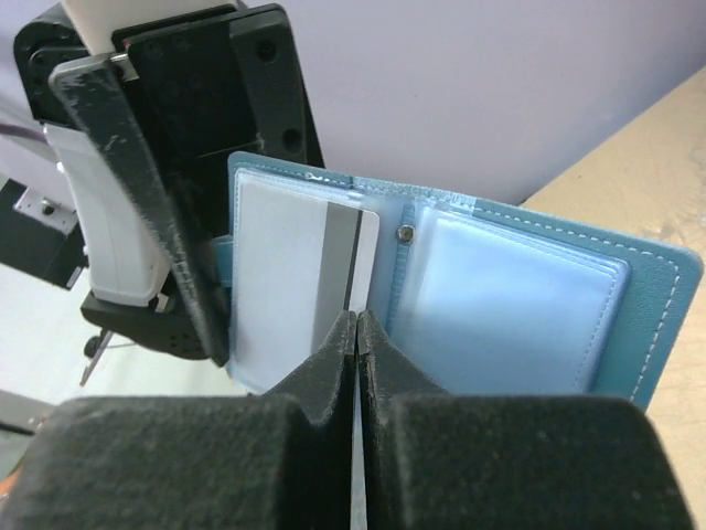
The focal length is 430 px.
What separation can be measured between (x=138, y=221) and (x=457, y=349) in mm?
300

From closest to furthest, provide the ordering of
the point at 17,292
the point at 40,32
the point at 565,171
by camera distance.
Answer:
the point at 40,32
the point at 565,171
the point at 17,292

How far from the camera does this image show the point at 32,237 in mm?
991

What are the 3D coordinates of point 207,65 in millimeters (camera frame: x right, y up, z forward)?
(-58, 78, 164)

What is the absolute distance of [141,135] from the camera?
6.28 inches

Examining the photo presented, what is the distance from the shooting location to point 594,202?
0.549 metres

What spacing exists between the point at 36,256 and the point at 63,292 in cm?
186.0

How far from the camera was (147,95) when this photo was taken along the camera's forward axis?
0.167 meters

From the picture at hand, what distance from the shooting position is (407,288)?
5.39 inches

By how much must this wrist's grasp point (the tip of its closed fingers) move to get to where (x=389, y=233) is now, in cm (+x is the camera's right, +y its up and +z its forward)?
(1.0, 2.7, -1.3)

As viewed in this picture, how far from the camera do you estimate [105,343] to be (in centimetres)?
109.2

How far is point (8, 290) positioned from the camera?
7.756 ft

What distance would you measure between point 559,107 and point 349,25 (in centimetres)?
29.9

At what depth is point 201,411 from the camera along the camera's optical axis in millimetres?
34

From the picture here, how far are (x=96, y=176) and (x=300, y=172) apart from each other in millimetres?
234

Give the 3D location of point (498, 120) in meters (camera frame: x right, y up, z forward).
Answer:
(0.191, 0.208, 0.597)

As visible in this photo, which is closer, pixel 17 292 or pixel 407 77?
pixel 407 77

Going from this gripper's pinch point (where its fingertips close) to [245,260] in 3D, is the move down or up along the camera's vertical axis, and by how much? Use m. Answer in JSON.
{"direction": "up", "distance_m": 0.020}

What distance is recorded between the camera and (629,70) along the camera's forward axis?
1.781ft

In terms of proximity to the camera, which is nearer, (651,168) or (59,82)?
(59,82)

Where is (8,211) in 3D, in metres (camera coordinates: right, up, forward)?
(-0.793, 0.134, 0.964)

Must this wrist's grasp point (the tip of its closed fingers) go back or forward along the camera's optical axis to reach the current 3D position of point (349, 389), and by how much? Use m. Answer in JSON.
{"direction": "back", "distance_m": 0.069}

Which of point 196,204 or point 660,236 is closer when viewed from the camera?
point 196,204

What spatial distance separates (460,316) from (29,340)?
285.8 cm

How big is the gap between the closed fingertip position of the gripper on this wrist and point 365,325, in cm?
2.6

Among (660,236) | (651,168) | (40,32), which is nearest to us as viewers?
(40,32)

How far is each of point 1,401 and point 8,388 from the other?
0.216ft
